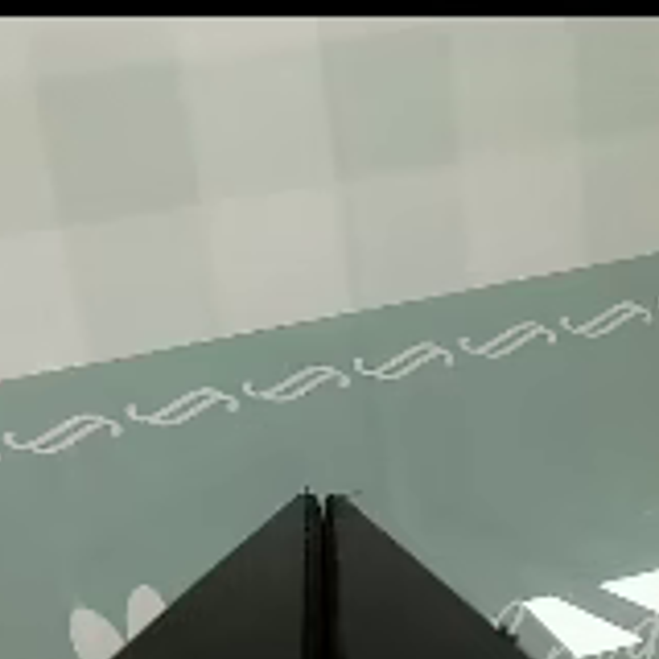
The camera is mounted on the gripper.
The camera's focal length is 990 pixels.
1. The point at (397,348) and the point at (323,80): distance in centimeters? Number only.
8.3
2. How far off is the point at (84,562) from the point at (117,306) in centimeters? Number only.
7.8
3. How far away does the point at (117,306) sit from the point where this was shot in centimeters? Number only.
28.5
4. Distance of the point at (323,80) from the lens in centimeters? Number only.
28.7
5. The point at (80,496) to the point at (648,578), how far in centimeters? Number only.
20.1
